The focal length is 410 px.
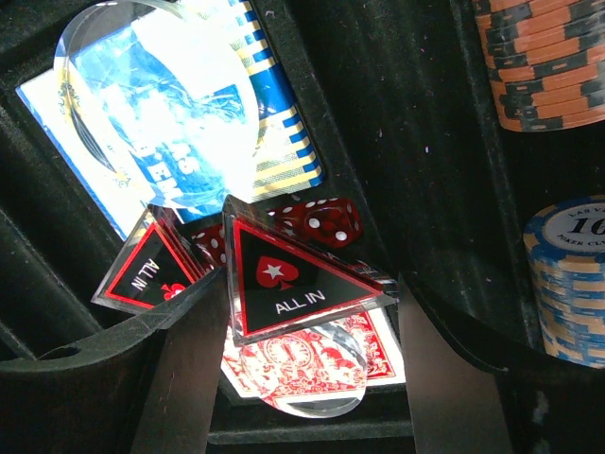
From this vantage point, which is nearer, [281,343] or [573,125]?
[573,125]

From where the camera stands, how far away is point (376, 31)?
0.12 meters

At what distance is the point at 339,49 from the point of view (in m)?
0.12

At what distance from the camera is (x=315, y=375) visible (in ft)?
0.60

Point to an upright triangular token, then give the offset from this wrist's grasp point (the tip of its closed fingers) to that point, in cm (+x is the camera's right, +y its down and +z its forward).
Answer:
(296,278), offset (-0.7, -0.2, -1.7)

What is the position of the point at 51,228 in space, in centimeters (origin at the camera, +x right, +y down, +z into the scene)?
(-11.2, 0.1, 19.1)

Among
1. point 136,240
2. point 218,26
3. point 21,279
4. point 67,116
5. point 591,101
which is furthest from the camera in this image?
point 21,279

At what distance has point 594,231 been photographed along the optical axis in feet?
0.38

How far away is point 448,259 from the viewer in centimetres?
15.9

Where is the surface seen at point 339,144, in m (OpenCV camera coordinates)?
(0.012, -0.026, 0.129)

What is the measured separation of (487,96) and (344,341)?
109 millimetres

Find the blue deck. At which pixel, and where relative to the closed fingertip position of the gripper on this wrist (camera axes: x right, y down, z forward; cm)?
(286, 142), offset (-0.9, -4.5, -2.0)

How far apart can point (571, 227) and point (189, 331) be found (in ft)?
0.38

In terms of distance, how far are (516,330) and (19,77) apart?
0.673 feet

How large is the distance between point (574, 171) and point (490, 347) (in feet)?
0.28

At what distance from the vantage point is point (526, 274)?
133 millimetres

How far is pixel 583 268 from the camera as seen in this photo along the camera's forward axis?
0.355 ft

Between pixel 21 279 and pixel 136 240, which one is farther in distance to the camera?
pixel 21 279

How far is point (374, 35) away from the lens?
4.88 inches
